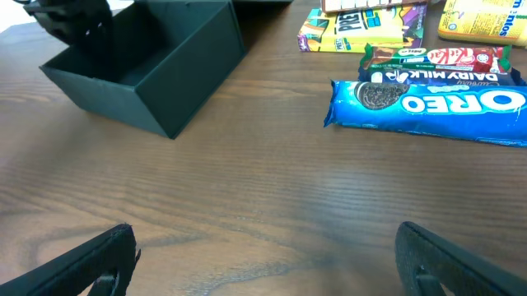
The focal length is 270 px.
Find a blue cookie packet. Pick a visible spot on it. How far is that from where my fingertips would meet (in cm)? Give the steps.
Where the fingertips would meet: pixel (260, 244), depth: about 9.5 cm
Blue cookie packet: pixel (476, 113), depth: about 21.2 cm
Ahead = object depth - fingertip depth = 21.2 - 9.5 = 11.7 cm
Right of the fingertips: about 17.2 cm
Down from the fingertips: about -6.1 cm
Straight-line distance = sqrt(ahead^2 + right^2 + down^2) = sqrt(11.7^2 + 17.2^2 + (-6.1)^2) = 21.7 cm
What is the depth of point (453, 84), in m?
0.248
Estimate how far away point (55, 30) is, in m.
0.338
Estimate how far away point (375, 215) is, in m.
0.211
